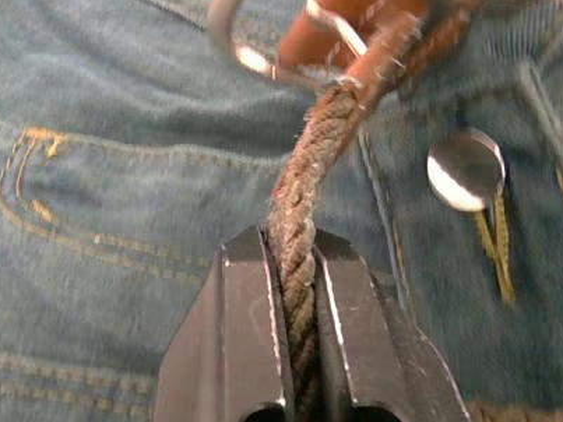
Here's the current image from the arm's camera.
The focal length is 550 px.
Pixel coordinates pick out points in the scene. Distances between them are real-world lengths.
Measure the straight-line distance from the spot at column 227, row 289 to the spot at column 136, row 266.
=> It's about 8.7 cm.
I'd like the distance from the camera to the spot at column 136, row 334.
=> About 14.1 cm.
What is the distance between the camera and the spot at column 31, row 7?
=> Approximately 21.8 cm.
what is distance between the spot at column 450, row 327 and the spot at column 243, row 168
=> Roughly 7.3 cm.
What distance separates the spot at column 227, row 289 from the camera?
=> Approximately 7.0 cm.
Estimate how far from the lens the spot at column 136, row 266 is.
=> The camera is 15.0 cm from the spot at column 136, row 266.
The spot at column 450, row 327 is how far from the camera?
=> 12.8 cm from the camera.
How much more distant from the viewpoint is the spot at column 243, row 168 than the spot at column 510, row 180?
=> 2.5 cm more distance.
